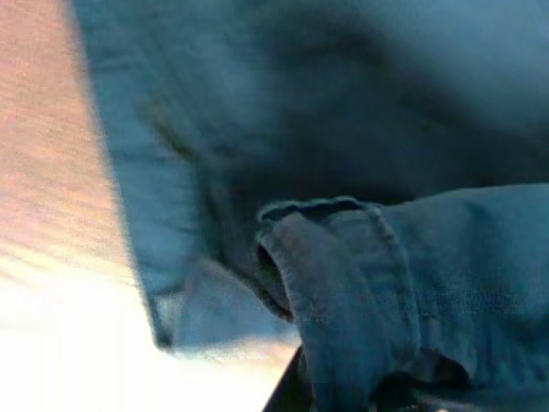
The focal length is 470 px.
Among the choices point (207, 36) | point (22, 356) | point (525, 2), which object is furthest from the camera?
point (525, 2)

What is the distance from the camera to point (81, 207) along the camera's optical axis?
25.7 centimetres

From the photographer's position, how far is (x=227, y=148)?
10.80 inches

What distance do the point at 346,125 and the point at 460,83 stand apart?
89mm

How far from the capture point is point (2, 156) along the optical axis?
0.829ft

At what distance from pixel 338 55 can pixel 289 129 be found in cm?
5.9

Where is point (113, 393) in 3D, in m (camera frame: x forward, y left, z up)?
(0.250, 0.080, -0.095)

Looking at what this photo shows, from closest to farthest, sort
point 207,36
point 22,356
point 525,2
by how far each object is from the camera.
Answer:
point 22,356 → point 207,36 → point 525,2

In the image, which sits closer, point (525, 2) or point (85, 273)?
point (85, 273)

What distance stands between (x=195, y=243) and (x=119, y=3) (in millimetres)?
140

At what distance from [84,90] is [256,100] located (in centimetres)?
9.1

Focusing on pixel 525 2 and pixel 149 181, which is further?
pixel 525 2

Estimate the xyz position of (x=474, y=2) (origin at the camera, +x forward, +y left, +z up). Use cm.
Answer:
(31.3, -14.1, 14.4)

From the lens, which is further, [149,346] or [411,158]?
[411,158]

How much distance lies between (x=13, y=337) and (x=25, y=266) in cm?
3.4

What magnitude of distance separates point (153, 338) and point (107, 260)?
47 millimetres

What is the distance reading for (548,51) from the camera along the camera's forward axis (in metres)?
0.321

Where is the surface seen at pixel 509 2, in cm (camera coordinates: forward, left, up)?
(31.9, -17.1, 14.9)

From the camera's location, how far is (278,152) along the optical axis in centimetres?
27.9

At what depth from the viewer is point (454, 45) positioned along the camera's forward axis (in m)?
0.306

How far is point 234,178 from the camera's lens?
272 mm

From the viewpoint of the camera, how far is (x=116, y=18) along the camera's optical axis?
0.892 feet

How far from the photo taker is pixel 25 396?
24.3cm
